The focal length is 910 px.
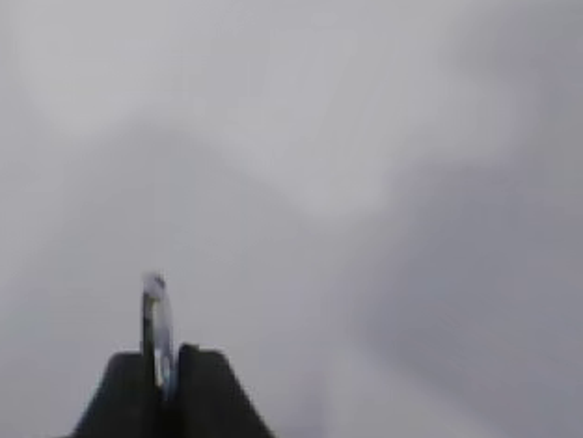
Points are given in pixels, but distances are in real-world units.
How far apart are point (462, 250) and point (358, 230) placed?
0.037 metres

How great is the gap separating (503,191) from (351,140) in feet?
0.200

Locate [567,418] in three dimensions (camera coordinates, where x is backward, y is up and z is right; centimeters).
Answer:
(-28.2, -5.8, 8.0)

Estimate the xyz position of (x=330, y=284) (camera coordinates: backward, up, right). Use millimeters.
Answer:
(-324, -23, 13)

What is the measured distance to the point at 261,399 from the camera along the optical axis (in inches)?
11.92

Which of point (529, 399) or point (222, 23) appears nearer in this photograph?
point (529, 399)

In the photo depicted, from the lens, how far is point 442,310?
310 millimetres

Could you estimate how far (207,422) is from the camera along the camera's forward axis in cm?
9.5

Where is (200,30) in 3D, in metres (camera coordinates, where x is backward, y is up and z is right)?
(-0.416, 0.086, -0.042)

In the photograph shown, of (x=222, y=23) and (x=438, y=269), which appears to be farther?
(x=222, y=23)

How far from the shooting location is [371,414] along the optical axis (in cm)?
29.3

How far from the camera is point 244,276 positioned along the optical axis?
33.3cm

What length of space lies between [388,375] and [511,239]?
64 millimetres

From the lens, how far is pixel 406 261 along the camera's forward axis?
324mm

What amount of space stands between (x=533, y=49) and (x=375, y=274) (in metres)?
0.115

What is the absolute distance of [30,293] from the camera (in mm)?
338

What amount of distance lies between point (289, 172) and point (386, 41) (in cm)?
7.4

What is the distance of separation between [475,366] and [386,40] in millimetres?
151

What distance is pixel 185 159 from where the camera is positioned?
372mm

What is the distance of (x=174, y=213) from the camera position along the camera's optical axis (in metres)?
0.357
